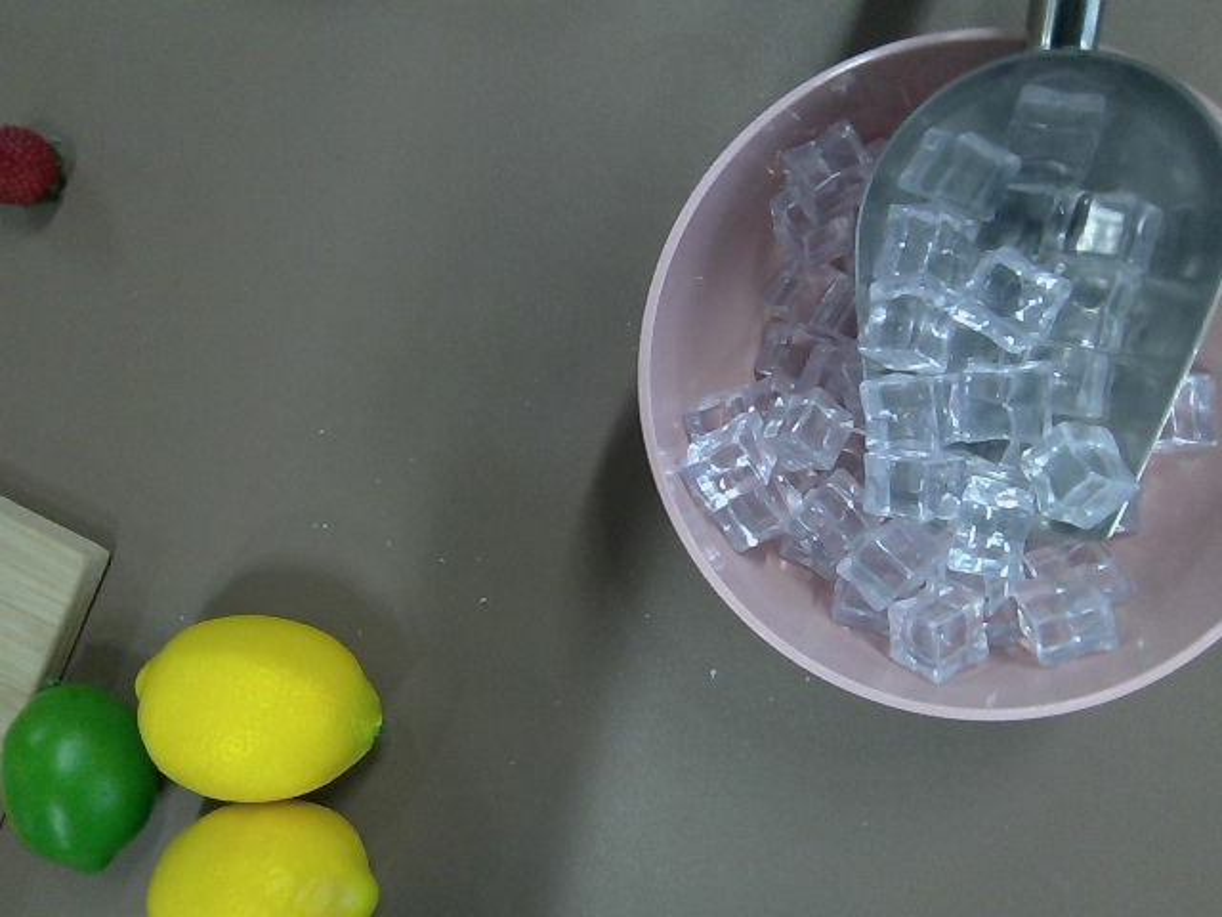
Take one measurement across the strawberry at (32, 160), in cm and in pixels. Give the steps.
True size ~ 3.0 cm
Endpoints: (32, 130), (32, 203)
Size in the image = 203 - 130 = 73 px
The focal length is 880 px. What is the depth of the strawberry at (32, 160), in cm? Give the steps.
Depth = focal length * true size / size in the image = 880 * 3.0 / 73 = 36.2 cm
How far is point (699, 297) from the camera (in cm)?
29.7
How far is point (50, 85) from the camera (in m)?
0.380
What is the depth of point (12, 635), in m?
0.365
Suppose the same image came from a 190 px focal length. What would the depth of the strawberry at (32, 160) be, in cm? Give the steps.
Depth = focal length * true size / size in the image = 190 * 3.0 / 73 = 7.8 cm
